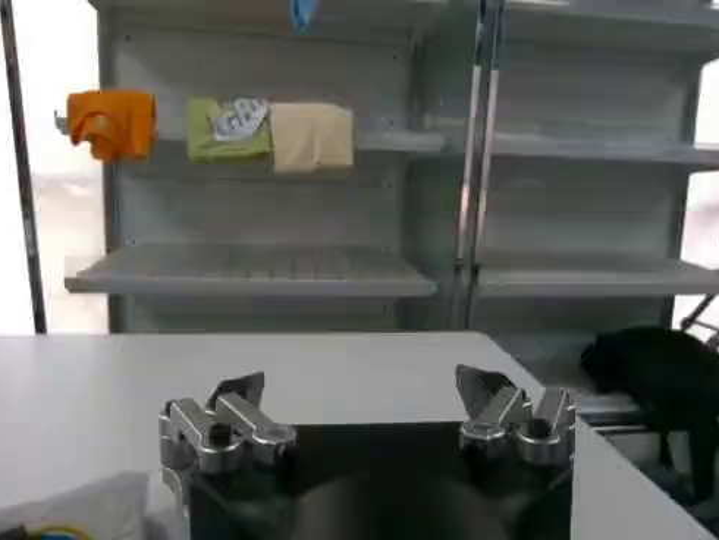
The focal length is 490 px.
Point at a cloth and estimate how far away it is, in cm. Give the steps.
Position in the image: (113, 115)
Edges: (69, 125), (154, 125)
Size in pixels = 154 - 69 = 85 px
Physical size ≈ 18.3 cm
Depth = focal length * physical size / size in pixels = 490 * 18.3 / 85 = 105.5 cm
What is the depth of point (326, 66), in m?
1.477
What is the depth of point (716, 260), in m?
1.787
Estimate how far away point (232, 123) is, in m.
1.110
